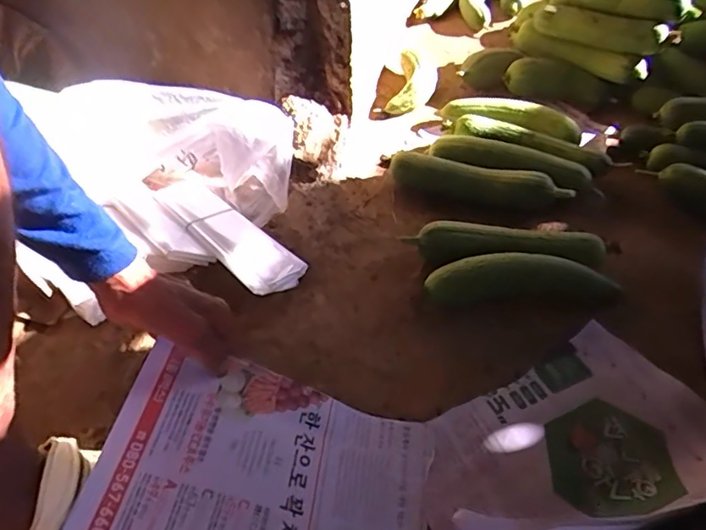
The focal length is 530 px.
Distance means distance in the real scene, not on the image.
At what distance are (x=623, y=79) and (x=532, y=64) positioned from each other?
14.7cm

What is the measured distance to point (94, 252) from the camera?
405 mm

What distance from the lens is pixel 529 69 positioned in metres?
0.877

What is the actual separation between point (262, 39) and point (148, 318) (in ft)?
1.474

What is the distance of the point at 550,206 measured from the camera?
0.690 m

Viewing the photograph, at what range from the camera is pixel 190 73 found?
0.790m

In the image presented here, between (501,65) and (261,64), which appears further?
(501,65)

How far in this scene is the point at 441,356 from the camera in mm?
555

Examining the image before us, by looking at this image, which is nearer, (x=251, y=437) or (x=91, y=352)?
(x=251, y=437)

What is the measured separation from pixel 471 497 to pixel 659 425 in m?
0.195

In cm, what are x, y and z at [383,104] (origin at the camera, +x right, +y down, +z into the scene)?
(5.2, -26.8, 89.2)

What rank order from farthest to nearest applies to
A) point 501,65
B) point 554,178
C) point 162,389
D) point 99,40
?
1. point 501,65
2. point 99,40
3. point 554,178
4. point 162,389

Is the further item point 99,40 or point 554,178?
point 99,40

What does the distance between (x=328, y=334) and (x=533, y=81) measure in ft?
1.933

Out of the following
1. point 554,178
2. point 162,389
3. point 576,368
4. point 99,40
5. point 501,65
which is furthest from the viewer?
point 501,65

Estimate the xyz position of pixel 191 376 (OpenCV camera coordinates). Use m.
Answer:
(-0.140, 0.097, 0.464)

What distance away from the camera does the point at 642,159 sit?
0.774 metres

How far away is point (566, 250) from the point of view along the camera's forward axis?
613 mm

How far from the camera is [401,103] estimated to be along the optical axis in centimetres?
85.4

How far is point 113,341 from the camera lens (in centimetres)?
58.4

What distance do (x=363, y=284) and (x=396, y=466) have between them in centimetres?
21.4

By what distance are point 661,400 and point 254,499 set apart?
15.40 inches

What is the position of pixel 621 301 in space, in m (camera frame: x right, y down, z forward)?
(0.307, 0.042, 0.609)
